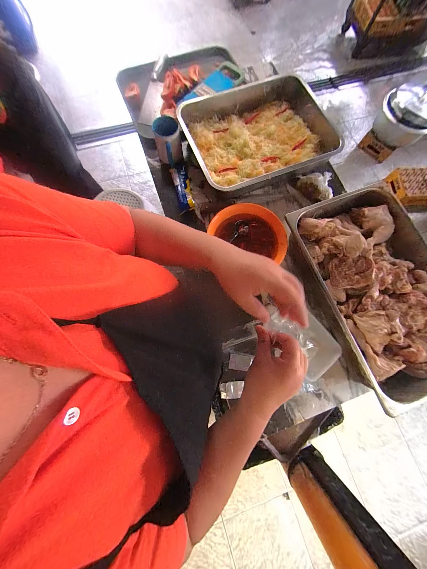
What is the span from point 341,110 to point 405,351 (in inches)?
101.99

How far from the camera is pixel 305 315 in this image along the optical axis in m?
0.240

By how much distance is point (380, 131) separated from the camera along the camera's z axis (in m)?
1.703

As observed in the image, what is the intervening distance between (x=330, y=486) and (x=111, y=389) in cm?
75.9

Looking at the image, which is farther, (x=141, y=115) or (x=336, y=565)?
(x=141, y=115)

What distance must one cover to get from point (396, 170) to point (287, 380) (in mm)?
2338

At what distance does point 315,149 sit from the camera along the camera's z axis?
0.654m

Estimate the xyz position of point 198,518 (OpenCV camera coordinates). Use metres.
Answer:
(-0.020, 0.301, 0.255)

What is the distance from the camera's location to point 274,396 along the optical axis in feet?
0.872

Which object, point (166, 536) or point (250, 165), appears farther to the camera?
point (250, 165)

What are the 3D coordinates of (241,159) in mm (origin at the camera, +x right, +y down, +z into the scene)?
(92, -403, 640)

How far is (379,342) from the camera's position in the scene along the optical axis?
488 millimetres

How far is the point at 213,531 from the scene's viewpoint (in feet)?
3.783

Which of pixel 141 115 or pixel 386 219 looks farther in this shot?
pixel 141 115

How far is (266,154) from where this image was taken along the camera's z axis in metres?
0.648

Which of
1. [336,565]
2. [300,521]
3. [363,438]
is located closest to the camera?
[336,565]

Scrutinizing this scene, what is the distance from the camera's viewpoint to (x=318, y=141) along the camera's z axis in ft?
2.154

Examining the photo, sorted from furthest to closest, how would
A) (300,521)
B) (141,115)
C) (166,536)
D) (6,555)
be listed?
1. (300,521)
2. (141,115)
3. (166,536)
4. (6,555)

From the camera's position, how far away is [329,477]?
59.9 centimetres

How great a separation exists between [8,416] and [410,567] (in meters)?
0.722

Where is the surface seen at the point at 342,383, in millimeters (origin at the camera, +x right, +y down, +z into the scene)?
(356, 272, 546)

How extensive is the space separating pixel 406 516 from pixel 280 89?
2347 millimetres

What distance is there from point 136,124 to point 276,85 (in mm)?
490
